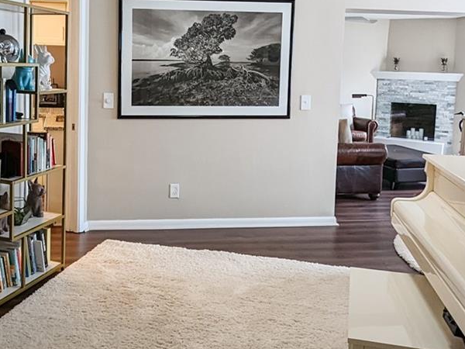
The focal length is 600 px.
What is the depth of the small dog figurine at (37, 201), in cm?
391.8
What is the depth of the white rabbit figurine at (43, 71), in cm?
387.4
